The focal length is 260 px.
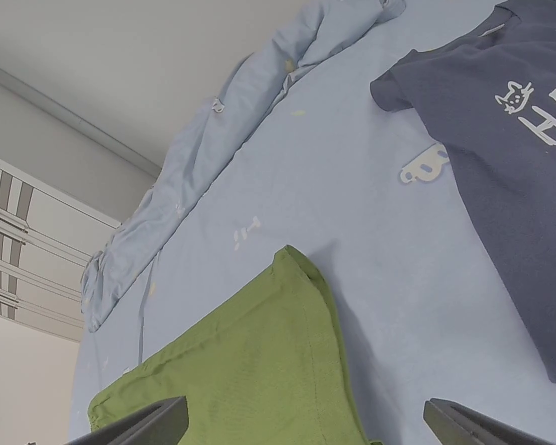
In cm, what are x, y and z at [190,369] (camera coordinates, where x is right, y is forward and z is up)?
(-10.0, 25.0, -15.7)

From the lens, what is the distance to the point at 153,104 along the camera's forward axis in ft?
4.420

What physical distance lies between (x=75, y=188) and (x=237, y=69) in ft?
3.268

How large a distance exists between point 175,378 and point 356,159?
0.317 meters

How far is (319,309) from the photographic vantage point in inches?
7.01

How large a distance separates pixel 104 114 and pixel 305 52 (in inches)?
51.84

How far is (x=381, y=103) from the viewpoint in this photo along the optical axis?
263 mm

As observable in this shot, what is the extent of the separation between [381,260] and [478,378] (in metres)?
0.106

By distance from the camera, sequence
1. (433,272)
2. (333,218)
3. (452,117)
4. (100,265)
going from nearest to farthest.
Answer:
(433,272) → (452,117) → (333,218) → (100,265)

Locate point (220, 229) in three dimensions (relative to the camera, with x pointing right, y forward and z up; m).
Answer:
(-0.089, 0.404, -0.009)

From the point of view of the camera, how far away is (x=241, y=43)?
1.228 meters

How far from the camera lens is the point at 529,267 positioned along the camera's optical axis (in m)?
0.105

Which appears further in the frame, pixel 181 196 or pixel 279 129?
pixel 181 196

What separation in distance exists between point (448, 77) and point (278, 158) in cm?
24.5

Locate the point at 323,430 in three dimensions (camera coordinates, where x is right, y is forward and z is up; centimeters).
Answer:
(2.4, 11.2, -11.3)

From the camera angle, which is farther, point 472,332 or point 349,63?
point 349,63

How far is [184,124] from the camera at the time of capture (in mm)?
1460

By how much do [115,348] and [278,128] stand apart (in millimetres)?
635

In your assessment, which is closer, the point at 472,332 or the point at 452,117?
the point at 472,332

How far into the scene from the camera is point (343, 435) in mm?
104

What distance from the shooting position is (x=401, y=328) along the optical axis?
0.481 feet

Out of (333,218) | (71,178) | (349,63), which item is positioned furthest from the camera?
(71,178)

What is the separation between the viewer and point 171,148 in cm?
77.7
